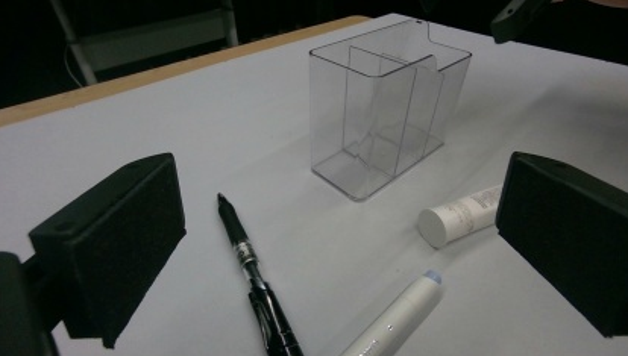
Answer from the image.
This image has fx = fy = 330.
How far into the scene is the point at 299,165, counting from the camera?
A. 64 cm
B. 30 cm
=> B
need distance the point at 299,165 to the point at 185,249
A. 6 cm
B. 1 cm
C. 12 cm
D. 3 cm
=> C
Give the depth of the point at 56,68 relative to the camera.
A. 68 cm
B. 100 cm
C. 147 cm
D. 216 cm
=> C
